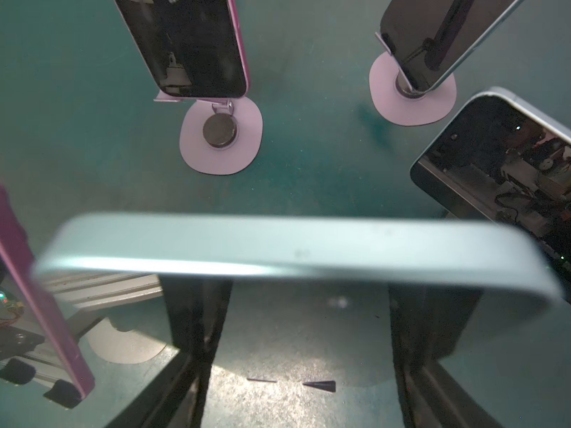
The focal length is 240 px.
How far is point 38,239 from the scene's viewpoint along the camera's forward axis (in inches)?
9.85

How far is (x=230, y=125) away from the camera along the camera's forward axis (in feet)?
0.783

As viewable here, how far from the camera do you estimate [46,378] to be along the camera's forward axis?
0.154 metres

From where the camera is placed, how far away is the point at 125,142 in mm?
257

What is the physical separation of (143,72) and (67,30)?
4.48 inches

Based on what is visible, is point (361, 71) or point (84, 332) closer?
point (84, 332)

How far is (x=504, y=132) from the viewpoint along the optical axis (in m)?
0.113

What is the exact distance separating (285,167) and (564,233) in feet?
0.640

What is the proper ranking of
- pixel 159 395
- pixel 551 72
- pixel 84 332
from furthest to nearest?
pixel 551 72 → pixel 84 332 → pixel 159 395

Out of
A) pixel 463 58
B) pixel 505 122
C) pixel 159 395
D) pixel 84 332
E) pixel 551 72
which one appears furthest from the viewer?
pixel 551 72

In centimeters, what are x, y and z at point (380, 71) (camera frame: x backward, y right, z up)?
(-23.4, 9.8, 13.7)

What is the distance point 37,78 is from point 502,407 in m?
0.534

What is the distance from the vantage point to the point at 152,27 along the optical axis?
151 millimetres

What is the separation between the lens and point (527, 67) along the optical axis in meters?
0.217

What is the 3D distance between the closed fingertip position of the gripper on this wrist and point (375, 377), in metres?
0.138

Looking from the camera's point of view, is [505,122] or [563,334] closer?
[505,122]

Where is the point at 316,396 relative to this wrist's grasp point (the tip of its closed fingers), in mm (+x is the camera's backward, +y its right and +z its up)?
(-100, 19, -89)

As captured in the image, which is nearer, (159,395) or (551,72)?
(159,395)

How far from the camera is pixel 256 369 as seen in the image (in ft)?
0.657

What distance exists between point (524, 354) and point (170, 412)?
0.828ft

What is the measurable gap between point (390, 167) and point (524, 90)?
153 mm

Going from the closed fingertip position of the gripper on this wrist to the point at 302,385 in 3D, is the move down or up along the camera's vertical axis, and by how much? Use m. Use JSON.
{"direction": "down", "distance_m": 0.083}

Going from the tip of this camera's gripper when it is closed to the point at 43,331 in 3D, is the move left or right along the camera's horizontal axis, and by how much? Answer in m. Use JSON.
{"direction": "left", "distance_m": 0.117}

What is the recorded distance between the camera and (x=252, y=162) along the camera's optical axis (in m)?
0.237

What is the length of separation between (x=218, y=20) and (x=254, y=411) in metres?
0.263

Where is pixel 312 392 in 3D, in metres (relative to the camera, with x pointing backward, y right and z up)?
(-0.197, 0.022, -0.135)

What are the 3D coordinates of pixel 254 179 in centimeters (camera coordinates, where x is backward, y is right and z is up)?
(-23.3, -2.8, 3.1)
